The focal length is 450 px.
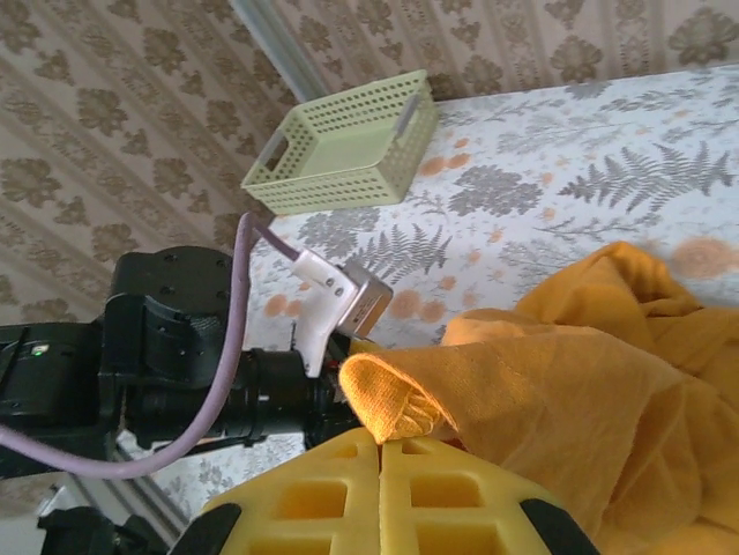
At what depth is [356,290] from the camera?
0.28 metres

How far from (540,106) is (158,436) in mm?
602

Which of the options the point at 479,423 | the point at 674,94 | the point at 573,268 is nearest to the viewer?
the point at 479,423

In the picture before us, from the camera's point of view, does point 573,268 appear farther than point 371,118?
No

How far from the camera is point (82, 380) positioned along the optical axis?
235 millimetres

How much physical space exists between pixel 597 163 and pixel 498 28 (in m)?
0.26

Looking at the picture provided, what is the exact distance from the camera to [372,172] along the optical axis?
59.9cm

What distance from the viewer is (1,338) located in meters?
0.24

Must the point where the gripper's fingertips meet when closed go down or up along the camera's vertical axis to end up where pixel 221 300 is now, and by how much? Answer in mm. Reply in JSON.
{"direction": "up", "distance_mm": 24}

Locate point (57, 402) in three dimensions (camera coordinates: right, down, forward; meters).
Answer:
(-0.157, 0.062, 0.221)

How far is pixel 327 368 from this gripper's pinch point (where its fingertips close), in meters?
0.21

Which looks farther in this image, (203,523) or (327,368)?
(327,368)

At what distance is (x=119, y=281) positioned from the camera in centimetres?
22.1

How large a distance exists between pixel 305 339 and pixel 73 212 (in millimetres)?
525

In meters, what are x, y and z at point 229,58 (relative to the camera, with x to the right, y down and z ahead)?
(-0.251, -0.381, 0.780)

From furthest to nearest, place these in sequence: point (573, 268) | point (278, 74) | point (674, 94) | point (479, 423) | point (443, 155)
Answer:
point (278, 74) → point (443, 155) → point (674, 94) → point (573, 268) → point (479, 423)

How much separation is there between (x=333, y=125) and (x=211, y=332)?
682mm

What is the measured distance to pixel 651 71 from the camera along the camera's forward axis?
0.57 m

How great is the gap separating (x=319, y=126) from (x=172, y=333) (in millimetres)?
702

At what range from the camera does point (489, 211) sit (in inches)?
21.66

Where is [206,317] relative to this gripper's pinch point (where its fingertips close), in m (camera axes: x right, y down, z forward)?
(-0.083, -0.016, 0.128)

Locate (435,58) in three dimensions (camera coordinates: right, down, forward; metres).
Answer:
(0.100, -0.347, 0.712)

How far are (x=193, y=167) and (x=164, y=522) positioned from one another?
533 millimetres

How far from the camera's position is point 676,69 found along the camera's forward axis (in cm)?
55.1

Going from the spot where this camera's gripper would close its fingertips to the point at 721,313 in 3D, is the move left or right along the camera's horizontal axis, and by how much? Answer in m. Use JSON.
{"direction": "right", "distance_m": 0.246}

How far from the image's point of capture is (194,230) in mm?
777

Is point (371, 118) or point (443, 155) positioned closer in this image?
point (443, 155)
